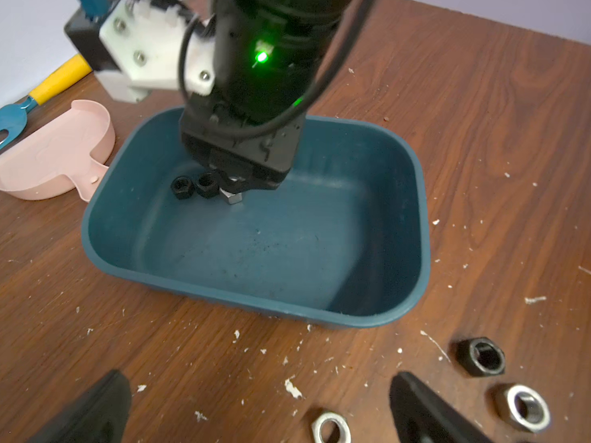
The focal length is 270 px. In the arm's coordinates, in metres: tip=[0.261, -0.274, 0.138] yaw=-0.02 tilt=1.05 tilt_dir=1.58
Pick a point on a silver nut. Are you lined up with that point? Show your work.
Silver nut: at (521, 405)
Going straight down, the gripper lands at: (265, 395)
Offset right in the picture ~ 0.176 m
Offset up in the picture ~ -0.007 m
Picture right, in the arm's axes = (cos(yaw), sin(yaw)) = (cos(-0.02), sin(-0.02)) = (1.000, -0.020)
Picture up, in the arm's axes = (-sin(yaw), cos(yaw)) = (0.020, 1.000)
Move = offset right * picture right + offset up * picture up = 0.176 * (1.000, -0.020) + (-0.007) * (0.020, 1.000) = (0.176, -0.011) m
New position = tip + move = (0.261, -0.274) + (0.176, -0.011) = (0.437, -0.285) m
Length of the move = sqrt(0.176**2 + (-0.011)**2) = 0.176 m
Lined up (within 0.02 m)? 0.176 >= 0.02, so no
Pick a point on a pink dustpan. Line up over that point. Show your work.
Pink dustpan: at (55, 161)
Going straight down, the gripper lands at: (265, 395)
Offset right in the picture ~ -0.247 m
Offset up in the picture ~ 0.227 m
Picture right, in the arm's axes = (cos(yaw), sin(yaw)) = (cos(-0.02), sin(-0.02)) = (1.000, -0.020)
Picture up, in the arm's axes = (-sin(yaw), cos(yaw)) = (0.020, 1.000)
Move = offset right * picture right + offset up * picture up = -0.247 * (1.000, -0.020) + 0.227 * (0.020, 1.000) = (-0.242, 0.232) m
New position = tip + move = (0.261, -0.274) + (-0.242, 0.232) = (0.019, -0.042) m
Length of the move = sqrt((-0.242)**2 + 0.232**2) = 0.335 m
Lined up to begin with (within 0.02 m)? 0.335 >= 0.02, so no
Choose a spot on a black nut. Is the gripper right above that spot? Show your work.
Black nut: at (481, 358)
Going straight down, the gripper lands at: (265, 395)
Offset right in the picture ~ 0.161 m
Offset up in the picture ~ 0.020 m
Picture right, in the arm's axes = (cos(yaw), sin(yaw)) = (cos(-0.02), sin(-0.02)) = (1.000, -0.020)
Picture up, in the arm's axes = (-sin(yaw), cos(yaw)) = (0.020, 1.000)
Move = offset right * picture right + offset up * picture up = 0.161 * (1.000, -0.020) + 0.020 * (0.020, 1.000) = (0.161, 0.017) m
New position = tip + move = (0.261, -0.274) + (0.161, 0.017) = (0.422, -0.257) m
Length of the move = sqrt(0.161**2 + 0.017**2) = 0.162 m
Lined up (within 0.02 m)? 0.162 >= 0.02, so no
